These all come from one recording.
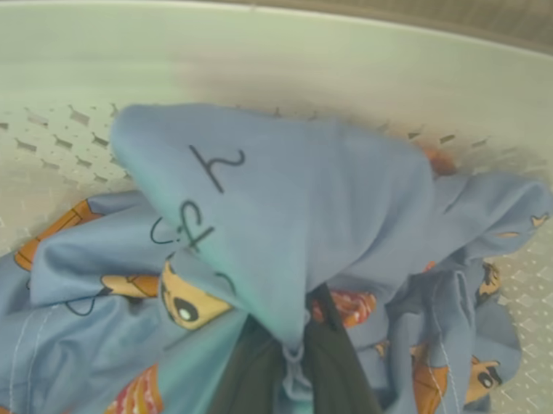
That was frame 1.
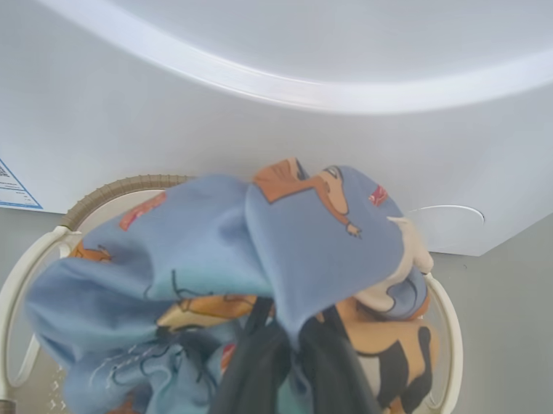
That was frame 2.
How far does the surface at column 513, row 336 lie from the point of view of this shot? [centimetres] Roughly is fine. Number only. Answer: 40
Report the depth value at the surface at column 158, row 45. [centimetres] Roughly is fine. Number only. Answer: 20
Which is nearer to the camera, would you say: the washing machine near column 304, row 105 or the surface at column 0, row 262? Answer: washing machine near column 304, row 105
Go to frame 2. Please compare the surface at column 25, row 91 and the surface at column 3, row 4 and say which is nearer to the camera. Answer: surface at column 3, row 4
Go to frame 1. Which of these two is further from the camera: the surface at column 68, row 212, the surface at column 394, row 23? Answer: surface at column 68, row 212
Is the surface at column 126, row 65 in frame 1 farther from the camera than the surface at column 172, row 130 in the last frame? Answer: No
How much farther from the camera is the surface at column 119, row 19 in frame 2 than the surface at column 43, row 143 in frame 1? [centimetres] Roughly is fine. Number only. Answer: 8
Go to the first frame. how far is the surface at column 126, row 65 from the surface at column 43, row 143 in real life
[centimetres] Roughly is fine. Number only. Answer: 5
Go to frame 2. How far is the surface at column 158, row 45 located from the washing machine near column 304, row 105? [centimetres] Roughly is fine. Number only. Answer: 9
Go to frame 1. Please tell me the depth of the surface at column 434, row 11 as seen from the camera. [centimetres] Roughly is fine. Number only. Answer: 8
